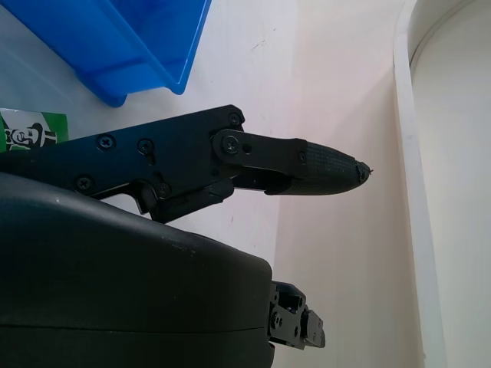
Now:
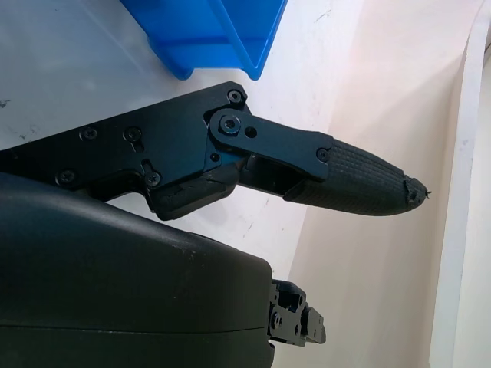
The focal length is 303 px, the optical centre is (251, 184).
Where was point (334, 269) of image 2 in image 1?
[318, 285]
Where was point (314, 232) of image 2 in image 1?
[292, 251]
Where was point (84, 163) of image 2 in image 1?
on the gripper
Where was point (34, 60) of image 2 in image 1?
out of view
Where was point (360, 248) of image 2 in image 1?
[339, 258]
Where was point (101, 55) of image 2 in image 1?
[27, 89]
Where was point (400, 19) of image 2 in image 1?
[332, 42]
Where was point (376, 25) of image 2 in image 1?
[313, 50]
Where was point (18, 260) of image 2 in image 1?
on the gripper
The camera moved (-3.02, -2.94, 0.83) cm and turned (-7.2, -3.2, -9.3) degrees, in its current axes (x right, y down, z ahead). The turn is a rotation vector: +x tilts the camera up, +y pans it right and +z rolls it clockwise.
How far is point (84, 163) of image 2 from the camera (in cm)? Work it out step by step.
In image 1: it moves with the camera, so can't triangulate
Depth by eye ≈ 7.3 cm
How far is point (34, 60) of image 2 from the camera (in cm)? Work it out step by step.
In image 1: out of view, so can't triangulate
Depth by eye ≈ 15.6 cm
